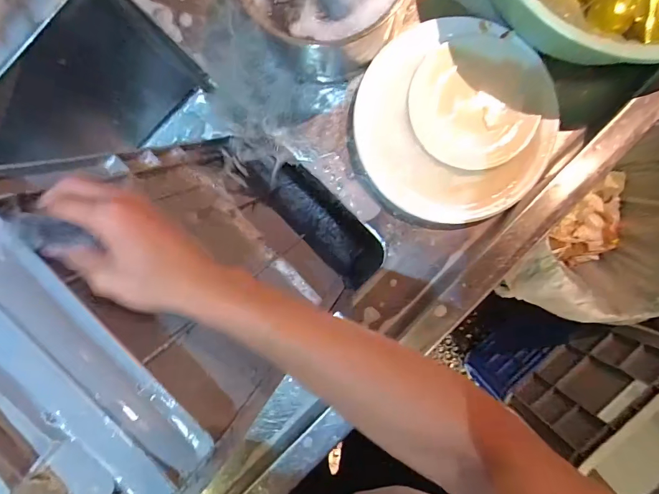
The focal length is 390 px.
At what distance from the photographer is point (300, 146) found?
19.07 inches

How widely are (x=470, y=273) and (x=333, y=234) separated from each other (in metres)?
0.264

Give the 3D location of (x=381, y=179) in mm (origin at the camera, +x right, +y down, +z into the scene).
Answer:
(63, -81, 472)

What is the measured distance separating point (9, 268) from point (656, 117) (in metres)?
0.609

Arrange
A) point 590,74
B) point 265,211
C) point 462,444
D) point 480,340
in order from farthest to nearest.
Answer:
point 480,340, point 265,211, point 590,74, point 462,444

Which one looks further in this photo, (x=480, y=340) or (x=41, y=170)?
(x=480, y=340)

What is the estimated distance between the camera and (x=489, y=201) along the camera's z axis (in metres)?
0.465

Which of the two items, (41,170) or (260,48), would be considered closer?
(41,170)

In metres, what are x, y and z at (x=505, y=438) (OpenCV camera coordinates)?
(0.113, 0.124, 0.252)

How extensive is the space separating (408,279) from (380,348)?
0.623 feet

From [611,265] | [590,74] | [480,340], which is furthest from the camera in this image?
[480,340]

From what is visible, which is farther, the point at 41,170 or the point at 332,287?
the point at 332,287

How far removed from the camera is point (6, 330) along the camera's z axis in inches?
11.44

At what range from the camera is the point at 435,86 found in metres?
0.440

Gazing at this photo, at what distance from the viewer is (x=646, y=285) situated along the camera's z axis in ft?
2.956

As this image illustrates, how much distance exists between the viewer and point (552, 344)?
995 mm

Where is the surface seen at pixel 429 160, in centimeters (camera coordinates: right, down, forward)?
(11.9, -10.3, 46.7)

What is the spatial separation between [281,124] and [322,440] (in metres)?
0.374

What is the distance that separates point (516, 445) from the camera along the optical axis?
250mm

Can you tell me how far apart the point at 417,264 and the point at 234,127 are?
0.938 feet

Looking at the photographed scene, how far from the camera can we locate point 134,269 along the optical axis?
29.0cm

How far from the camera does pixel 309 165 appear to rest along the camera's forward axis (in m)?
0.484

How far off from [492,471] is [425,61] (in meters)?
0.405
